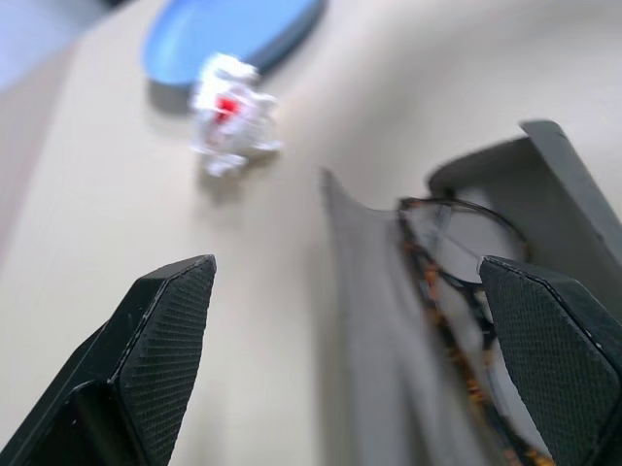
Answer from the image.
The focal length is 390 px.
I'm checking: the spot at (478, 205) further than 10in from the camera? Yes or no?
No.
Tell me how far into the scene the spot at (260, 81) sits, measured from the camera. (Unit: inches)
About 11.7in from the camera.
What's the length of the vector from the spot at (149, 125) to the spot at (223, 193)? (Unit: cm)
roughly 13.6cm
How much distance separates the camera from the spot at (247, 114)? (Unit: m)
Roughly 0.244m.
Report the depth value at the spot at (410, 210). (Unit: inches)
The spot at (410, 210) sits about 7.3in away.
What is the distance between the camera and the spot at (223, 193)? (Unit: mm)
Estimated at 259mm.
